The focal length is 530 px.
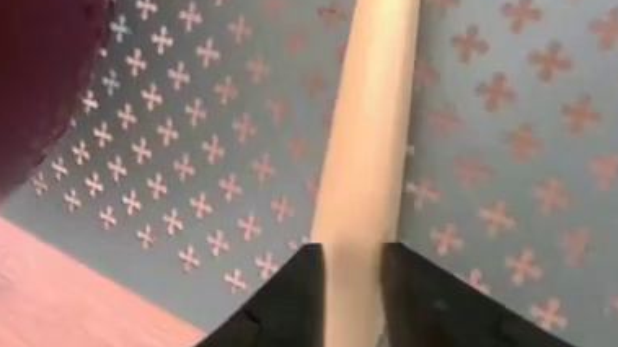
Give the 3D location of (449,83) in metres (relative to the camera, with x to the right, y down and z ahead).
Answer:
(0.029, -0.019, 0.110)

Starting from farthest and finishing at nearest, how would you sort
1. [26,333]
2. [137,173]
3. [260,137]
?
[26,333] → [137,173] → [260,137]

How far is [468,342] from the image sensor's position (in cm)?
6.4

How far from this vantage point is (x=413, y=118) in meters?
0.114

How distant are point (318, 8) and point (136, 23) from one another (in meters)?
0.057

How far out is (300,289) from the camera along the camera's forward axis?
8.1 cm

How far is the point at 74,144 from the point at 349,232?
0.100 meters

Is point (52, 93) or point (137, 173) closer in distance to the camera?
point (52, 93)

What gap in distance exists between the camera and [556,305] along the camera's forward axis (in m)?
0.106

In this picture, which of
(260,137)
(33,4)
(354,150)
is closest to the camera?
(33,4)

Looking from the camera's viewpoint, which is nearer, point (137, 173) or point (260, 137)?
point (260, 137)

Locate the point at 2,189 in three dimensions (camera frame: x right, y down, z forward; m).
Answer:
(-0.066, 0.004, 0.112)

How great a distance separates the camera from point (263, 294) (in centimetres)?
8.0

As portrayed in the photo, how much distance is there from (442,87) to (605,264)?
0.047 m

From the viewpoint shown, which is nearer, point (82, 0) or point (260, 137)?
point (82, 0)

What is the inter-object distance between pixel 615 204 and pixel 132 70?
125 mm

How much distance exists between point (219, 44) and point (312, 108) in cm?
3.2

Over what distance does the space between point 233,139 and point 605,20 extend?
86mm

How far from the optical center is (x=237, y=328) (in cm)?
6.8

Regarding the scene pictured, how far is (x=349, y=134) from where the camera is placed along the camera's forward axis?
0.112 m

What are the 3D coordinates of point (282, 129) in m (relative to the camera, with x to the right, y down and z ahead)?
(-0.007, -0.011, 0.130)

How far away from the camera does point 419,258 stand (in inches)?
3.80

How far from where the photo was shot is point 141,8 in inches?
5.75
